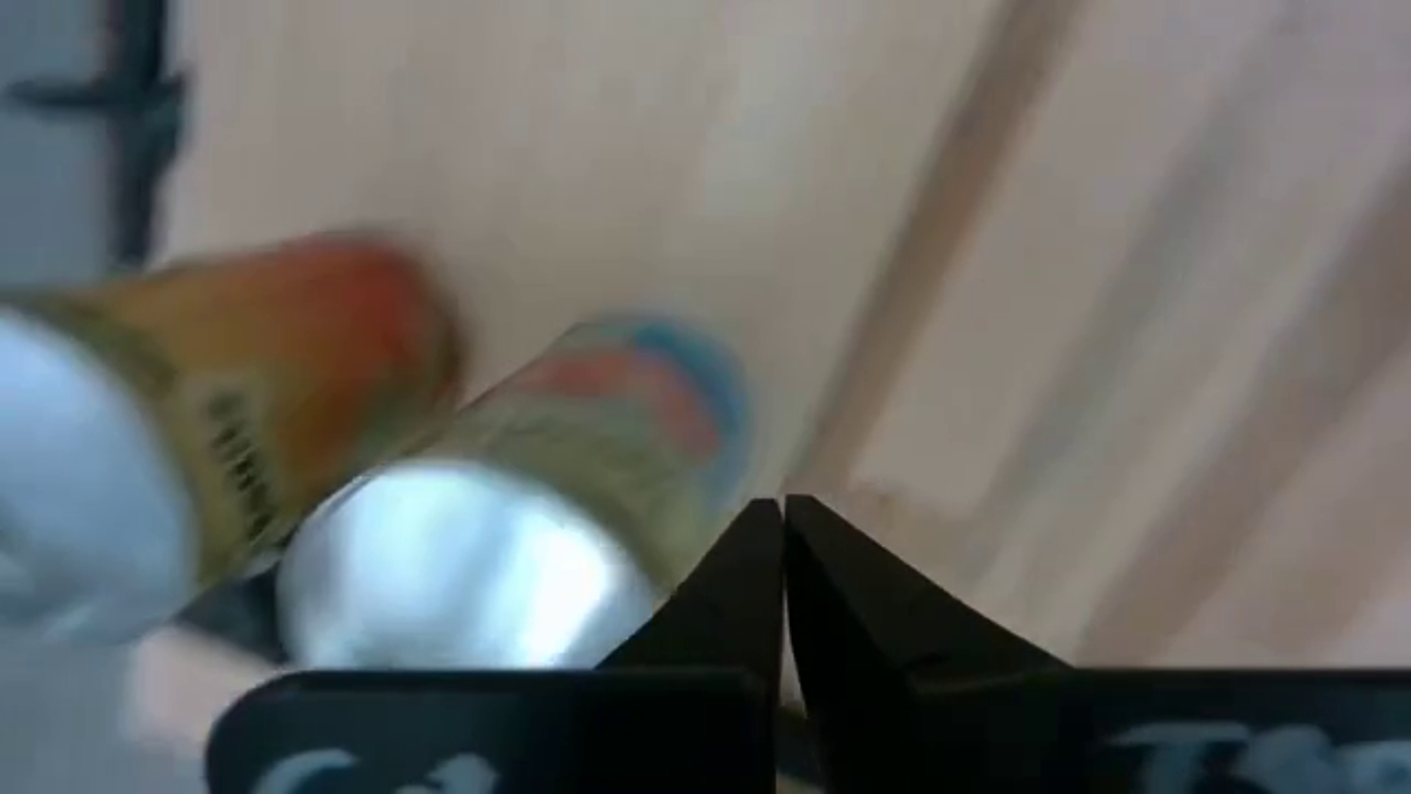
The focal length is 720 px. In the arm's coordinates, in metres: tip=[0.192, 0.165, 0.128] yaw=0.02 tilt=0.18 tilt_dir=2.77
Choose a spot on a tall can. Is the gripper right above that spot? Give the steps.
Tall can: at (217, 382)
Where the gripper would land: (805, 379)
Offset right in the picture ≈ -0.108 m
Offset up in the picture ≈ 0.016 m
Picture right, in the arm's axes = (cos(yaw), sin(yaw)) = (cos(0.02), sin(0.02)) = (1.000, 0.020)
Picture up, in the arm's axes = (-sin(yaw), cos(yaw)) = (-0.020, 1.000)
Move = offset right * picture right + offset up * picture up = -0.108 * (1.000, 0.020) + 0.016 * (-0.020, 1.000) = (-0.108, 0.014) m
Goal = tip + move = (0.192, 0.165) + (-0.108, 0.014) = (0.084, 0.179) m
Length of the move = sqrt((-0.108)^2 + 0.014^2) = 0.109 m
Lined up (within 0.02 m)? 0.109 >= 0.02, so no
